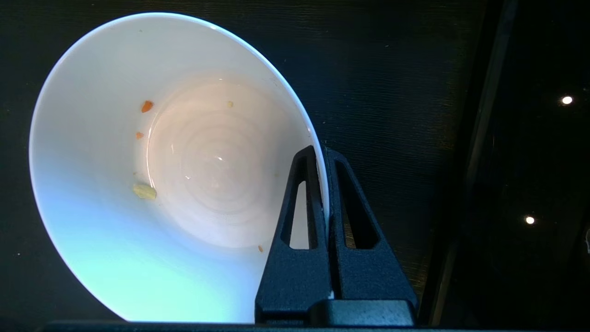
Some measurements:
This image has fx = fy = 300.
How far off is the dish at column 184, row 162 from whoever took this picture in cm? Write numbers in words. sixteen centimetres
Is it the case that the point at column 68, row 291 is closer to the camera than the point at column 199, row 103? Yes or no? no
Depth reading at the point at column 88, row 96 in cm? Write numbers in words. twelve centimetres
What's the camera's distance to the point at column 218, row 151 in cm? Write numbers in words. fifteen centimetres
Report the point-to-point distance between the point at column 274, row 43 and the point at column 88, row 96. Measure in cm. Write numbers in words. nine centimetres
